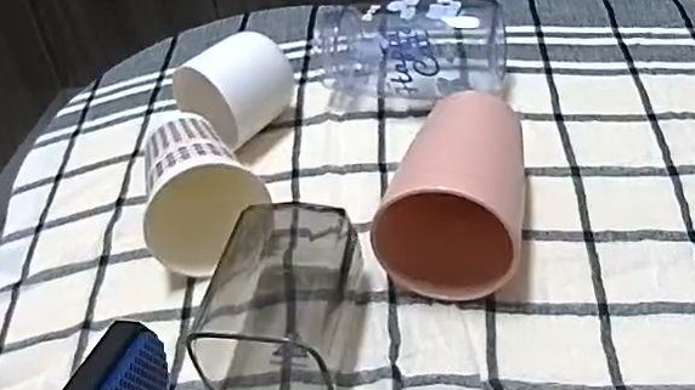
Side to side, the width of the pink cup at (442, 169) is about 6.8 cm.
The longest measurement of the pink cup at (442, 169) is around 11.7 cm.
In the real scene, the pink cup at (442, 169) and the plain white cup at (241, 82) are separated by 18.3 cm, point to point.
Of the pink cup at (442, 169) and the plain white cup at (241, 82), the one with the larger depth is the plain white cup.
